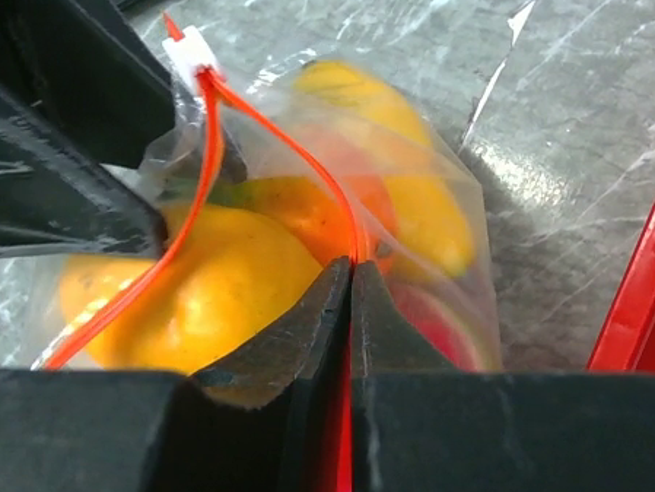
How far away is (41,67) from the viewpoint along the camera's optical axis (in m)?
0.178

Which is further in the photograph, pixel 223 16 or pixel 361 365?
pixel 223 16

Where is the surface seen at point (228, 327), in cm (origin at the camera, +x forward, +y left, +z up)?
(14.7, 2.5, -2.0)

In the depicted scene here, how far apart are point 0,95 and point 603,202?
0.273 meters

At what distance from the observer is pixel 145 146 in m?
0.180

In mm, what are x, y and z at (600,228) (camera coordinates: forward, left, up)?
(294, -145, 9)

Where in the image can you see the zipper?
(207, 148)

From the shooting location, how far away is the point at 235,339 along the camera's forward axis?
5.83 inches

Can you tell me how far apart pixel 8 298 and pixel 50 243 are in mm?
408

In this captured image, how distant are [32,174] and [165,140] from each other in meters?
0.039

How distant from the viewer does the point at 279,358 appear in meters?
0.086

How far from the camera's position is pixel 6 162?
5.75 inches

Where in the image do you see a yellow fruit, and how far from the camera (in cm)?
[200,294], 14.8 cm

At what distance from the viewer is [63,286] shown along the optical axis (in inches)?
6.74

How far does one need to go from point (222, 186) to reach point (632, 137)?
22.8 centimetres

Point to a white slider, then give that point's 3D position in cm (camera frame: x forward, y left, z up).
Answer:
(190,50), at (14.4, 3.5, 4.9)

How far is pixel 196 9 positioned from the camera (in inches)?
16.83

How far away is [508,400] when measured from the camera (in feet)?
0.108

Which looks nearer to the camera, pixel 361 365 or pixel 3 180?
pixel 361 365

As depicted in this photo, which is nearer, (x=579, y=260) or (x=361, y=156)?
(x=361, y=156)
